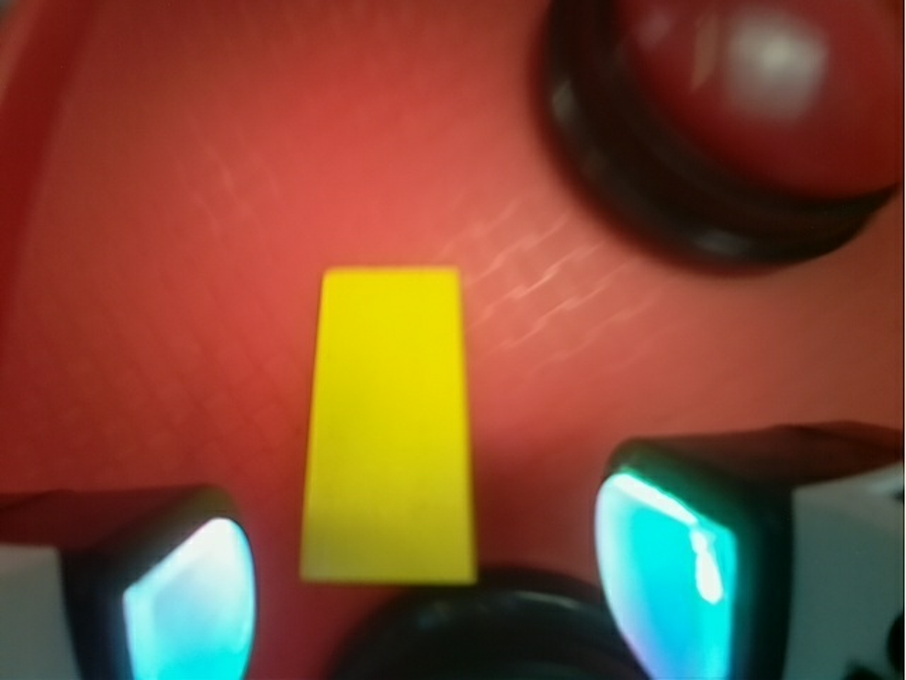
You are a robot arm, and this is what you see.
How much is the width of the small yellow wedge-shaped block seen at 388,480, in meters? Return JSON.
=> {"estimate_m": 0.029}
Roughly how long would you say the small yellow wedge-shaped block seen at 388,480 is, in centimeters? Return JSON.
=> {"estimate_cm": 5.8}
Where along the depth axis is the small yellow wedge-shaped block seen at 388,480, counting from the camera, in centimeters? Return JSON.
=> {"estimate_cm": 8.2}
